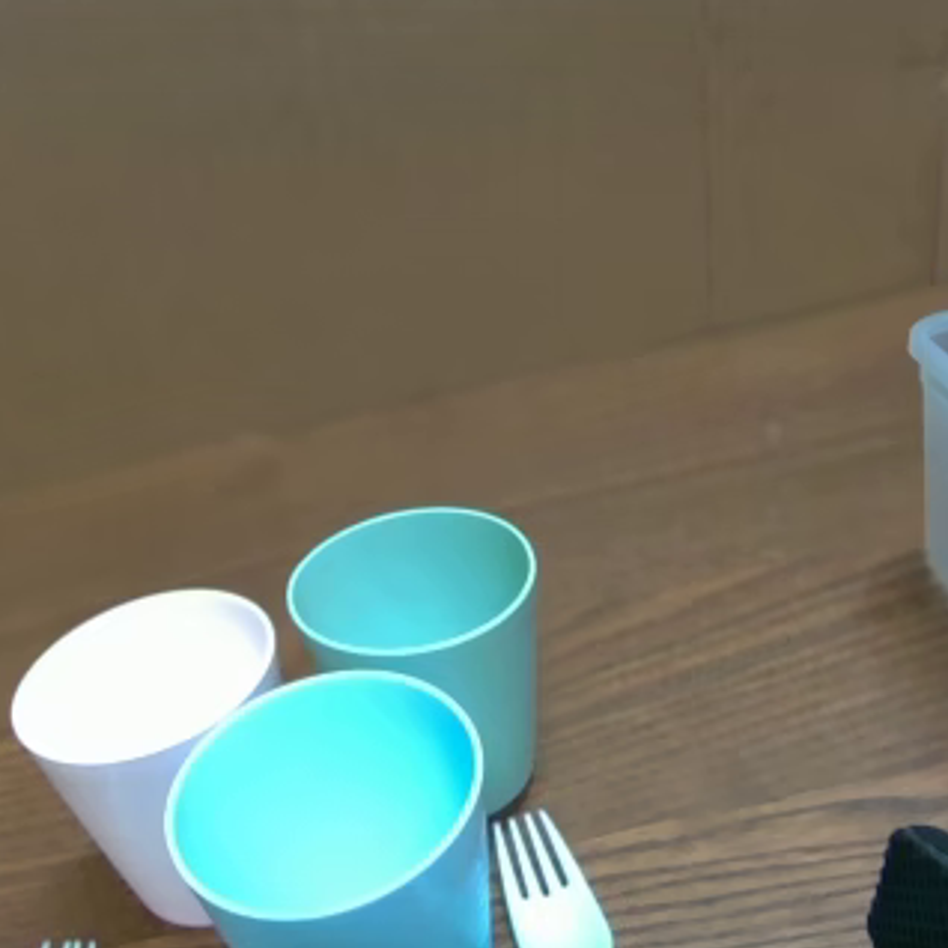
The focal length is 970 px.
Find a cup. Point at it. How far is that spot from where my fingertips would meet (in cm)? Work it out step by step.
Where the fingertips would meet: pixel (399, 859), depth ≈ 9.5 cm
Cup: pixel (138, 681), depth ≈ 30.2 cm
Ahead = object depth - fingertip depth = 30.2 - 9.5 = 20.7 cm
Right of the fingertips ≈ -8.3 cm
Down from the fingertips ≈ 1.8 cm
Distance = √(ahead² + right² + down²) = √(20.7² + (-8.3)² + 1.8²) = 22.4 cm
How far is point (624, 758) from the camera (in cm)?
32.4
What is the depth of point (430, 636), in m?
0.34
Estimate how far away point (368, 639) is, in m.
0.33
